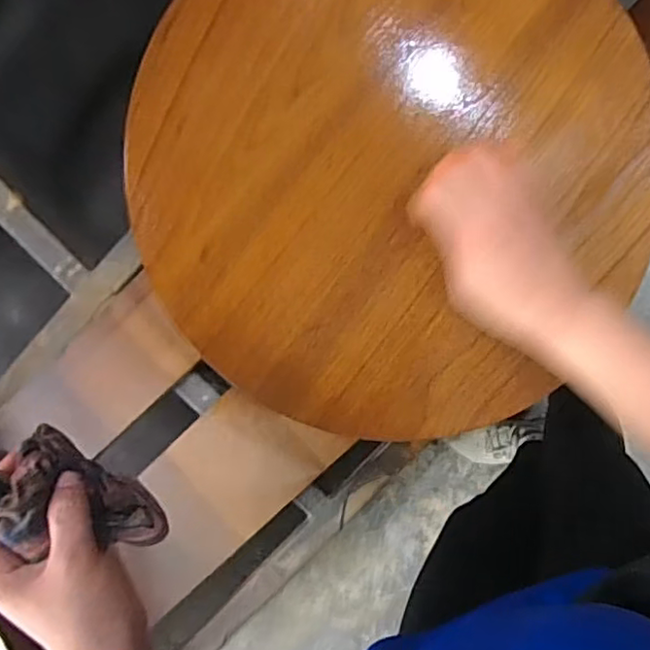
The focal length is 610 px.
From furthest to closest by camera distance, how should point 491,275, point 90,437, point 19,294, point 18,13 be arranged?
point 19,294 > point 18,13 > point 90,437 > point 491,275

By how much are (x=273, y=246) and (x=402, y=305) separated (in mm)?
113

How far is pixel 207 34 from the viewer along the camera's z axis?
48.7cm

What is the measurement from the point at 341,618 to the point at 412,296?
117.8cm

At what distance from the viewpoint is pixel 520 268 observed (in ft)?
1.297

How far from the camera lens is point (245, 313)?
508mm

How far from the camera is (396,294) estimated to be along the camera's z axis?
0.480m

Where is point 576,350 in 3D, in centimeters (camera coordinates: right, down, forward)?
(16.9, 1.6, 38.3)

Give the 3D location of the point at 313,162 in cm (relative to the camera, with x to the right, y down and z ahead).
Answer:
(-0.4, -12.6, 48.1)

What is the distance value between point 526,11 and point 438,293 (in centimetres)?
21.8

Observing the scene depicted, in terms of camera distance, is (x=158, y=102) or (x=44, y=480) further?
(x=158, y=102)

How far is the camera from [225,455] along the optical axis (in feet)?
2.056

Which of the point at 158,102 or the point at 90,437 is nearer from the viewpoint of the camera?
the point at 158,102

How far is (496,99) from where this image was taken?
0.443 m

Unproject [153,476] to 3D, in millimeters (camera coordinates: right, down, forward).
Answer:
(-162, 150, 649)

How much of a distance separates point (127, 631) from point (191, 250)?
0.276 metres

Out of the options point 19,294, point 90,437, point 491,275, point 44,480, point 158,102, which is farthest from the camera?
point 19,294

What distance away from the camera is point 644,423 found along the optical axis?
0.357 m

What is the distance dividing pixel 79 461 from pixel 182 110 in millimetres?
272

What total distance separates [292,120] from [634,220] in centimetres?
27.2

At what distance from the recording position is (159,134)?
1.657 feet

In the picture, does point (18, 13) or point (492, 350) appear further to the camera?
point (18, 13)

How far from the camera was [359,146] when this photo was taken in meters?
0.471
